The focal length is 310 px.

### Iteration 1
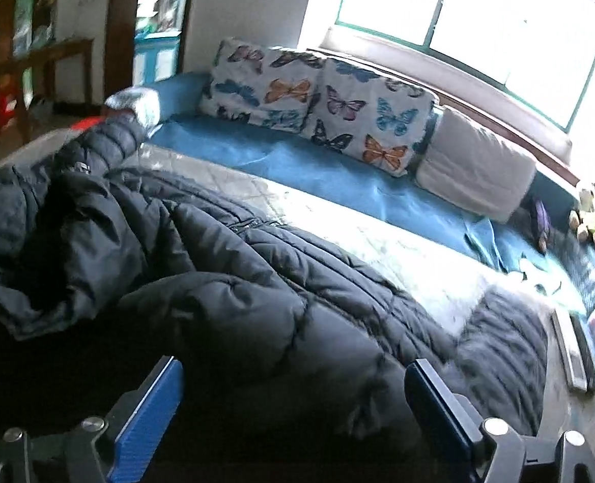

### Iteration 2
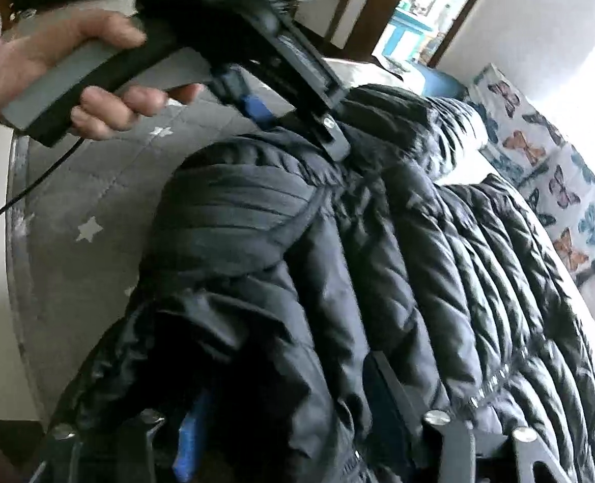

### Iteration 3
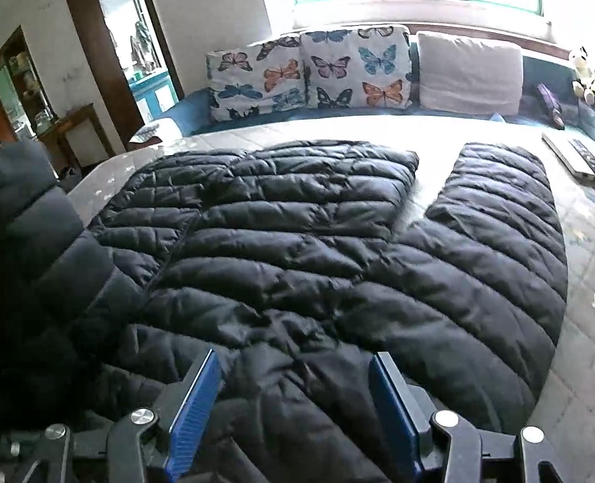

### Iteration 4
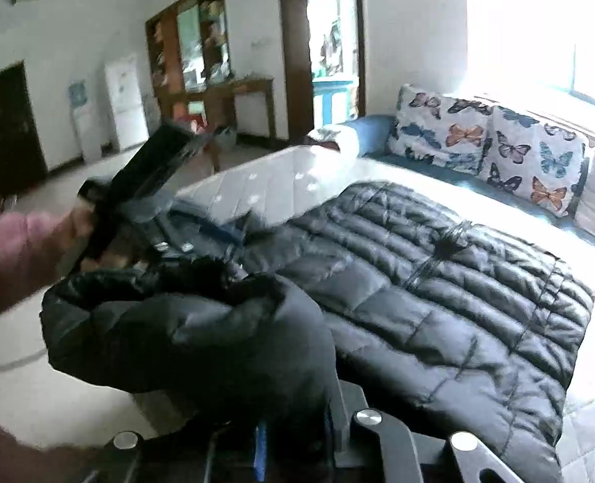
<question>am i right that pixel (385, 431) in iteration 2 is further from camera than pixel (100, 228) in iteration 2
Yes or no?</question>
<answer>No.</answer>
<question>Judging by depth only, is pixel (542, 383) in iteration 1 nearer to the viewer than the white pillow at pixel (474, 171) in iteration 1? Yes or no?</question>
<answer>Yes.</answer>
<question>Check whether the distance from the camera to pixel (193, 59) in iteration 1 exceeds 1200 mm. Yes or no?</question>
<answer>Yes.</answer>
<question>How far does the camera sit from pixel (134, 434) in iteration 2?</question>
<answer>60 mm.</answer>
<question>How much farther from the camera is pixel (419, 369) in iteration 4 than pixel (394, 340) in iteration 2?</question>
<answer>56 mm.</answer>
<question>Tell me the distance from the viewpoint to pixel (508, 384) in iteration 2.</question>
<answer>178 mm.</answer>
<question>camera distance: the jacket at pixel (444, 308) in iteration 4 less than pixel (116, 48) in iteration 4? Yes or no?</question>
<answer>Yes.</answer>
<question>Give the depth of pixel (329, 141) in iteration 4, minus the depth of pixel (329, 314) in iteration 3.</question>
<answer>1326 mm.</answer>
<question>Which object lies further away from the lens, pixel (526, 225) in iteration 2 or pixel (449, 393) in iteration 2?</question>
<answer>Pixel (526, 225) in iteration 2.</answer>
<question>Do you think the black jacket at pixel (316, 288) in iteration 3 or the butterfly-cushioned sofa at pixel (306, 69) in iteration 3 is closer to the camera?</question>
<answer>The black jacket.</answer>
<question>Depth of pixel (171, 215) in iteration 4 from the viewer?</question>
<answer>310 mm.</answer>
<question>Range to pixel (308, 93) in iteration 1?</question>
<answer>1519 mm.</answer>
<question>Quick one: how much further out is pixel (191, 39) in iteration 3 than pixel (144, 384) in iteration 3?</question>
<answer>1581 mm.</answer>
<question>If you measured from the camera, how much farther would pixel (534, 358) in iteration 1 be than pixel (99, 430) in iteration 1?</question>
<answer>189 mm.</answer>
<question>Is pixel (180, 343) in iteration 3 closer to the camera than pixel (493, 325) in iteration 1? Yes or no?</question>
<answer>Yes.</answer>
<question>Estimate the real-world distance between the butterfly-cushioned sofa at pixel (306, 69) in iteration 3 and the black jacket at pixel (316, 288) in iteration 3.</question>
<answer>1660 mm.</answer>
